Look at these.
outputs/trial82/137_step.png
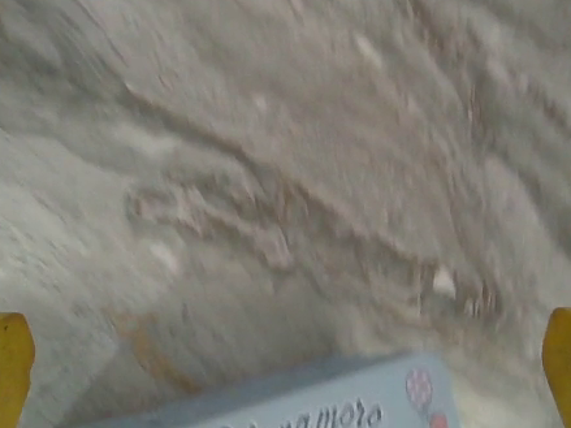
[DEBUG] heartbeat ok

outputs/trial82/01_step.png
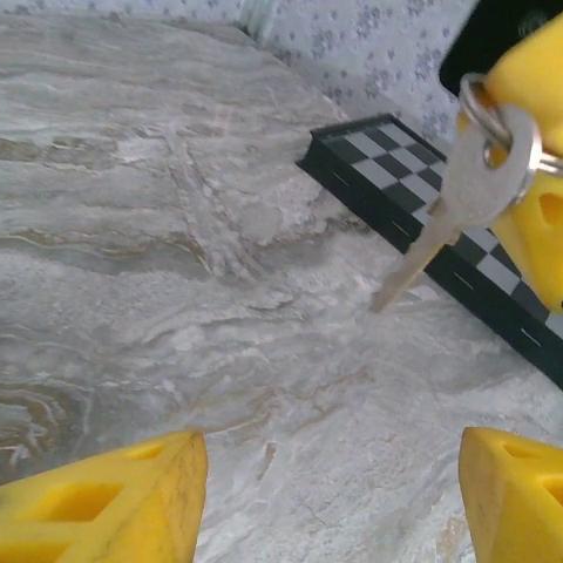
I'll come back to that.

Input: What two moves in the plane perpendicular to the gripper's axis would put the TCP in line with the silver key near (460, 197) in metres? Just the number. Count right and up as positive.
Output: 0.018, 0.054
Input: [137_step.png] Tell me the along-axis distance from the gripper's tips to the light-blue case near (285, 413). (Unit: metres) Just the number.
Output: 0.064
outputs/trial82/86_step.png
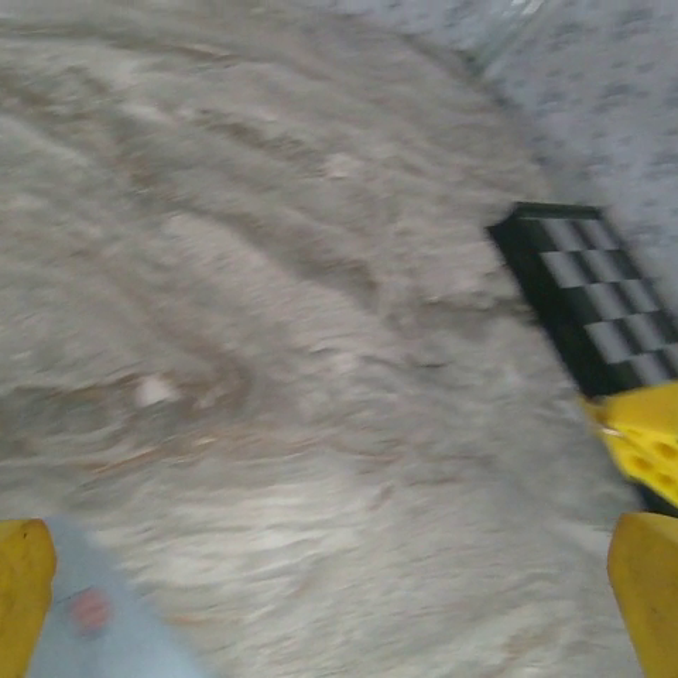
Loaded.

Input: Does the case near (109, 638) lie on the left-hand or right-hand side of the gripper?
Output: left
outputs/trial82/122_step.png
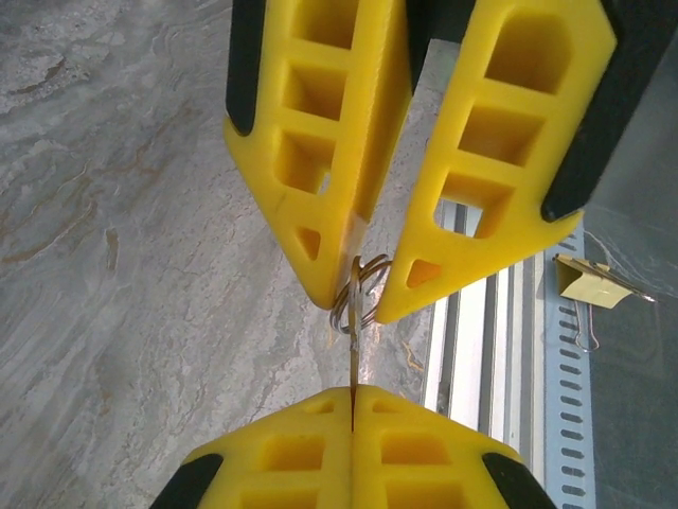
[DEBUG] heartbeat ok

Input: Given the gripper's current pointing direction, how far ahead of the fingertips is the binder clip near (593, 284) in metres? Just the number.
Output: 0.196
